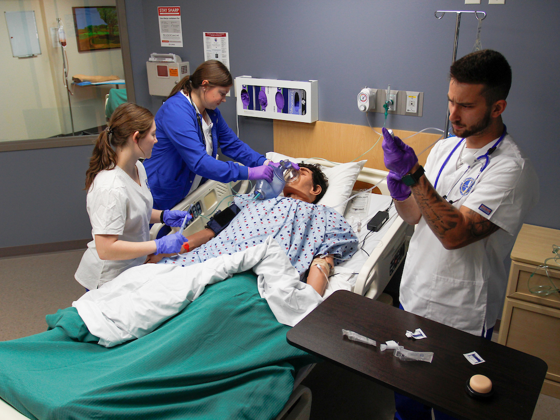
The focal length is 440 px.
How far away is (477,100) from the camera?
1.34m

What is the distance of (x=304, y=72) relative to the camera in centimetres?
300

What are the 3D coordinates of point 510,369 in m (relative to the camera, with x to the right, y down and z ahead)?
(0.63, 0.44, 1.19)

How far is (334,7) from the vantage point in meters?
2.76

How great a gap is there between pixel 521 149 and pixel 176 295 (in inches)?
52.6

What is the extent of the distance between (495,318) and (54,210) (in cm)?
348

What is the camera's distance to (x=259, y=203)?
234cm

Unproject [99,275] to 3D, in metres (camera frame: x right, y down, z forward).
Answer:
(-0.84, 0.30, 2.06)

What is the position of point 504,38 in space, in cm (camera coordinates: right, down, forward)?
(119, -90, 229)

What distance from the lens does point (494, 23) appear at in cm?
230

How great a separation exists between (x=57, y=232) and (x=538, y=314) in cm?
361

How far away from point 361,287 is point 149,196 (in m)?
1.09

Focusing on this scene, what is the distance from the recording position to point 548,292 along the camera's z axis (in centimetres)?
208

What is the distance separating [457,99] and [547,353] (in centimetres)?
155

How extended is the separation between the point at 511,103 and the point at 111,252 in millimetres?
2167

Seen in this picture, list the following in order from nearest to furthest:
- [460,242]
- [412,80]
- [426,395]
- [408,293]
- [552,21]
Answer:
[426,395] → [460,242] → [408,293] → [552,21] → [412,80]

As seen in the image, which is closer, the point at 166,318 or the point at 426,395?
the point at 426,395

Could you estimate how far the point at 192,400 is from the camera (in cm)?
142

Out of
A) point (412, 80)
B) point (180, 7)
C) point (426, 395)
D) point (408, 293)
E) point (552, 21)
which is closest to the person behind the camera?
point (426, 395)

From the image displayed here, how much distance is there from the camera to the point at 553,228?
2.43 meters

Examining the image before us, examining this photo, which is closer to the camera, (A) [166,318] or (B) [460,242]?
(B) [460,242]

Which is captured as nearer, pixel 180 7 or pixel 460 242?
pixel 460 242

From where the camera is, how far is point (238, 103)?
3.27 metres
